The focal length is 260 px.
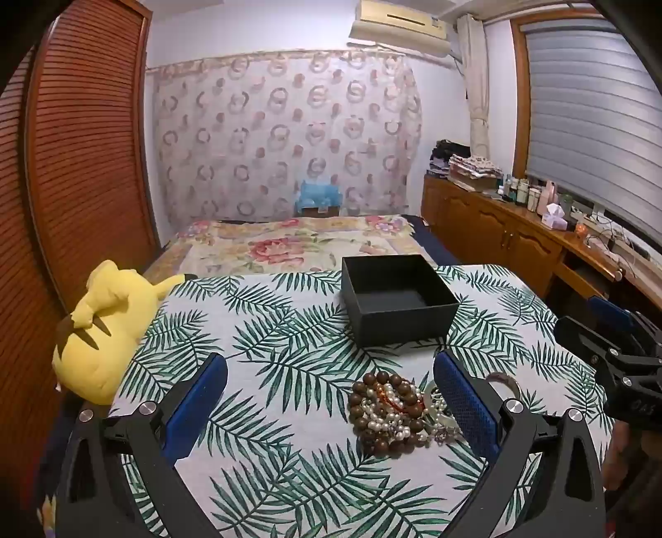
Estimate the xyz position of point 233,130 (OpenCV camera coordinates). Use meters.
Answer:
(-0.782, -1.214, 1.682)

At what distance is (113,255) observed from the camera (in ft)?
2.51

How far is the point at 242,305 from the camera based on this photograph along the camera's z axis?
36.5 centimetres

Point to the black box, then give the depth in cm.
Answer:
[397, 302], 37.3 cm

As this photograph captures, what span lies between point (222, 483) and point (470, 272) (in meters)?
0.52

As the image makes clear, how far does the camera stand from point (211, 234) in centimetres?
128.8

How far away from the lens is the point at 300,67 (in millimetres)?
1492

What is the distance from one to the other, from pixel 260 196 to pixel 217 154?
0.53 m

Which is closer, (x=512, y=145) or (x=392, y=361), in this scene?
(x=392, y=361)

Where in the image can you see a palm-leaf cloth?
(290, 344)

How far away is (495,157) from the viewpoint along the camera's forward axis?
63.45 inches

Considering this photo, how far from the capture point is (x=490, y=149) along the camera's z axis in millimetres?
1642

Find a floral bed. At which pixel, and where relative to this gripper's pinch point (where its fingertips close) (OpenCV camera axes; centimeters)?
(290,244), offset (-19.9, -21.7, 110.3)

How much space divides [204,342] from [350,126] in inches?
81.65

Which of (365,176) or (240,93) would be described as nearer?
(240,93)

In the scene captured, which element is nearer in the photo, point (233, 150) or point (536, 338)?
point (536, 338)

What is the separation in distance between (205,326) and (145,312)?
377mm

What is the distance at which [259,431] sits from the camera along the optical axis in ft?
0.68

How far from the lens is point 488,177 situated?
1.47 meters

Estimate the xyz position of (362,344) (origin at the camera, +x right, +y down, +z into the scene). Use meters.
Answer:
(0.038, 0.075, 0.297)
